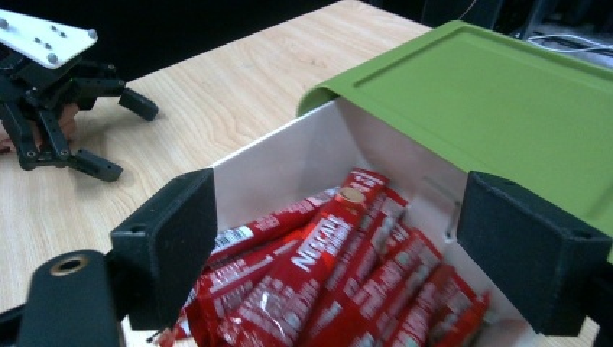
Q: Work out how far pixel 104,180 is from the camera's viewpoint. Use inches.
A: It's about 12.0 in away.
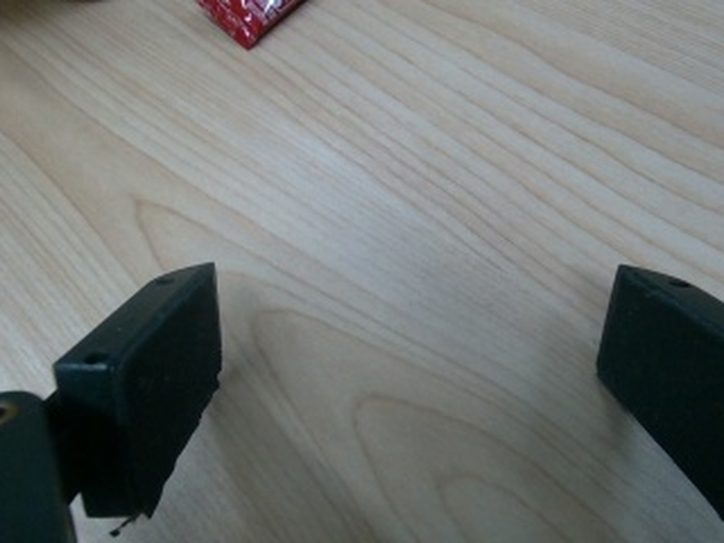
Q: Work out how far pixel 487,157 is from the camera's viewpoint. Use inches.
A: It's about 5.2 in away.
